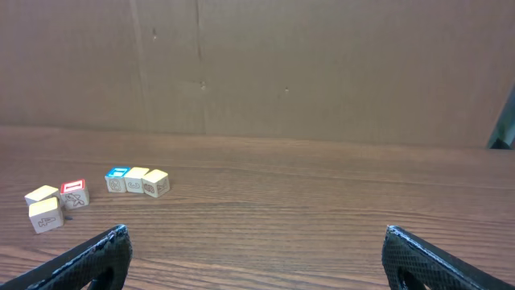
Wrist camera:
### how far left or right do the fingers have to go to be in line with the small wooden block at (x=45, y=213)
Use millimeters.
276 mm left to line up with the small wooden block at (x=45, y=213).

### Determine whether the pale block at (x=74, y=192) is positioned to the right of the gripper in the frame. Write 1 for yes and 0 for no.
0

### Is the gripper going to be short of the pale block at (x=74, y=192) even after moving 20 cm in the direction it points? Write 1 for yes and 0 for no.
1

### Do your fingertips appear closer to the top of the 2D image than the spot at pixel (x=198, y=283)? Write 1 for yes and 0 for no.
1.

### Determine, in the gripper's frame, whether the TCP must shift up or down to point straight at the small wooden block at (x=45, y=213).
For pointing at the small wooden block at (x=45, y=213), the required vertical shift in the gripper's own frame is down.

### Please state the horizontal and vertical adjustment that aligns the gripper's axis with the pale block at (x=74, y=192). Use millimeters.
To line the gripper up with the pale block at (x=74, y=192) in its own frame, it should move 268 mm left and 153 mm down.

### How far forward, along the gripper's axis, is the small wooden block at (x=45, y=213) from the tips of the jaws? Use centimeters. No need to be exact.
The small wooden block at (x=45, y=213) is 20 cm ahead.

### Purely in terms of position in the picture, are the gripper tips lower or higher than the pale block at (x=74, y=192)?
In the picture, the gripper tips appear lower than the pale block at (x=74, y=192).

